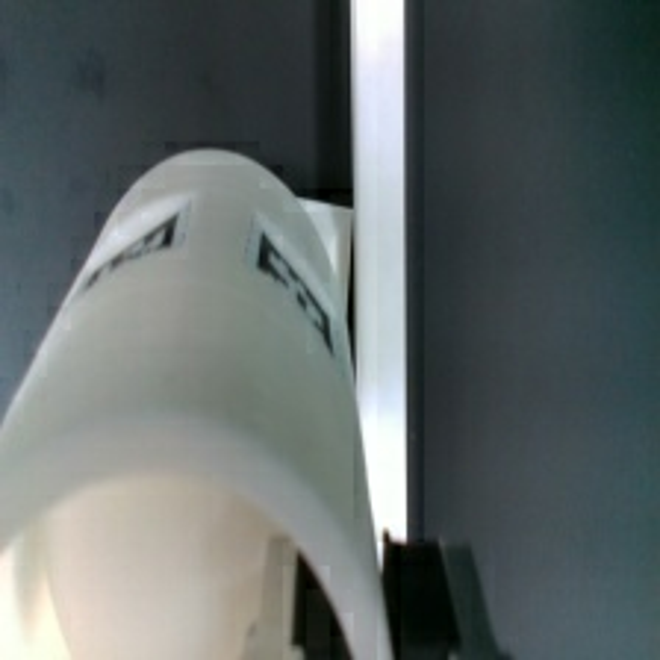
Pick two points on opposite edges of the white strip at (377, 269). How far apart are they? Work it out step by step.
Physical size ≈ 1.9 cm
Opposite edges: (357, 269), (401, 269)
Size in the image = 401 − 357 = 44 px
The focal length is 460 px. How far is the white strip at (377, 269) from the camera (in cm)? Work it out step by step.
Distance from the camera = focal length × physical size ÷ size in the image = 460 × 1.9 ÷ 44 = 19.9 cm
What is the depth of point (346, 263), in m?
0.22
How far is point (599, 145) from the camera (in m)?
0.23
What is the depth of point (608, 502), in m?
0.25
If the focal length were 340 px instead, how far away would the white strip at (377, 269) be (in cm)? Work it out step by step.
Distance from the camera = focal length × physical size ÷ size in the image = 340 × 1.9 ÷ 44 = 14.7 cm
